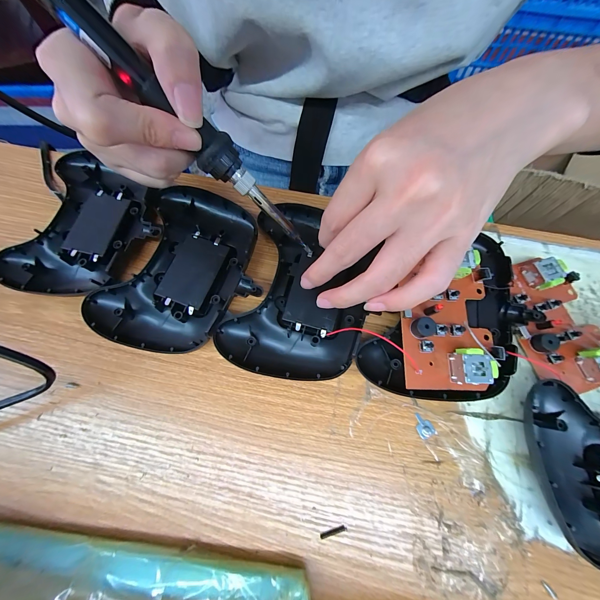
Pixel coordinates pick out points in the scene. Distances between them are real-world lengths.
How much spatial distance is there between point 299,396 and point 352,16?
0.252 metres

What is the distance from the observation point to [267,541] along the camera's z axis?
0.144 m

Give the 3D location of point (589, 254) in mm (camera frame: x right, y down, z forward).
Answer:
(223, -35, 195)

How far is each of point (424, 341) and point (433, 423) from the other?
5.5cm

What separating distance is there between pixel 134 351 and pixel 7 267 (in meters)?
0.113

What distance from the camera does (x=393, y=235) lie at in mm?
121

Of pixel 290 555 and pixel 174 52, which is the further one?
pixel 290 555

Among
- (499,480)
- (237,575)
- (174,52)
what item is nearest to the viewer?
(174,52)

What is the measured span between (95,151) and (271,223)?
0.109m

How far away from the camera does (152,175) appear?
0.132 meters

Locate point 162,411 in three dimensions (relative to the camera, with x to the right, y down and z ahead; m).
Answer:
(-0.090, 0.073, 0.166)

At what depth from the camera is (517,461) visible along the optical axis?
153mm

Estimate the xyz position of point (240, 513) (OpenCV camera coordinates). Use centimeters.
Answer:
(-3.5, 12.5, 14.8)

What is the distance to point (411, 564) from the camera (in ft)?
0.461

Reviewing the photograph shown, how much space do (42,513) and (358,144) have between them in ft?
1.227

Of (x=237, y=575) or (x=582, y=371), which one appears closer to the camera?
(x=237, y=575)

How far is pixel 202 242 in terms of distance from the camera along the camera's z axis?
19.0 cm

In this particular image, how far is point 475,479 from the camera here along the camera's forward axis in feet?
0.499

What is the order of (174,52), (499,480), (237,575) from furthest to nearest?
(499,480)
(237,575)
(174,52)

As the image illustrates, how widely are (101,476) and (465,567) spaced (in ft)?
0.708

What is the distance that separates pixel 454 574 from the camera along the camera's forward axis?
0.455ft

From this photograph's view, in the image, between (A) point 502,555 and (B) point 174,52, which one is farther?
(A) point 502,555

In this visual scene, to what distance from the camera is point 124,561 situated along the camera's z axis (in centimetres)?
13.3
